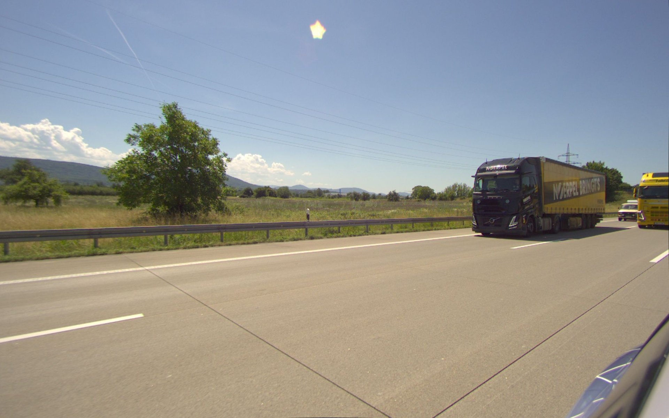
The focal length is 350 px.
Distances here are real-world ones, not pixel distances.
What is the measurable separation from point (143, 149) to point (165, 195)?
5750 mm

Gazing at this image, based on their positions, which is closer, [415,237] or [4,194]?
[415,237]

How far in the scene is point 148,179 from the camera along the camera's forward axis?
2238cm

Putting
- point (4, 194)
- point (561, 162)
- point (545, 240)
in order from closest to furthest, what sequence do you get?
point (545, 240) < point (561, 162) < point (4, 194)

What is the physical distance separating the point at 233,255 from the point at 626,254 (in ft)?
38.5

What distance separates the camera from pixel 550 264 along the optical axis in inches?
336

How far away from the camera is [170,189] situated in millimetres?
21569

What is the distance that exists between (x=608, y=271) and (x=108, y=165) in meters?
25.0

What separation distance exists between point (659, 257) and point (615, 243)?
386 centimetres

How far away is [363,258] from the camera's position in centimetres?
949

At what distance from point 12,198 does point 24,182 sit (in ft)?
7.17

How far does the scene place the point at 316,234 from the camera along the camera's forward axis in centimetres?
1770

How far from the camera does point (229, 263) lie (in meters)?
8.70

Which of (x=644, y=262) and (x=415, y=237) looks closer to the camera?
(x=644, y=262)

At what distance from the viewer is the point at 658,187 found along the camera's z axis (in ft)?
82.3

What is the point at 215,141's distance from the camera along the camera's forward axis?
25438 millimetres

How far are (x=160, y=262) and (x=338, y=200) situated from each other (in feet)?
216

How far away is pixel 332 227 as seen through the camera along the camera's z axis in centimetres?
1678

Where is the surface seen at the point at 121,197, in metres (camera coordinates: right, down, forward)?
(-13.75, -0.47, 22.84)

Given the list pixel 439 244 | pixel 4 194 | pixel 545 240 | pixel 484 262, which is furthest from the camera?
pixel 4 194

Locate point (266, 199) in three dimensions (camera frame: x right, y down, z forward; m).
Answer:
(-14.33, -1.21, 77.42)

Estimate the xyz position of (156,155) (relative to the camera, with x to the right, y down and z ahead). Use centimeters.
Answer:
(-1141, -313, 2270)

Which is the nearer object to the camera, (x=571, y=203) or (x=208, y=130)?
(x=571, y=203)
